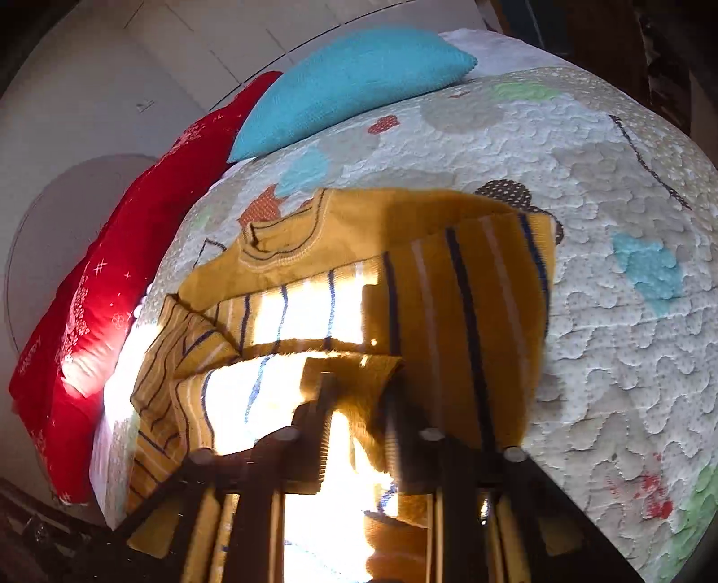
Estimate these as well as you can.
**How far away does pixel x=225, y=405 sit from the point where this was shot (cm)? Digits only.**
17.0

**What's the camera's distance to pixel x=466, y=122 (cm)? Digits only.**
22.2

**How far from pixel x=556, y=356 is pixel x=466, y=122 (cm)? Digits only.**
24.6

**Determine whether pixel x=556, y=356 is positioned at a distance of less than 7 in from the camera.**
Yes.

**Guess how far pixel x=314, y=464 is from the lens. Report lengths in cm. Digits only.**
6.9

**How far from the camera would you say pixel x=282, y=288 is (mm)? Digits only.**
215

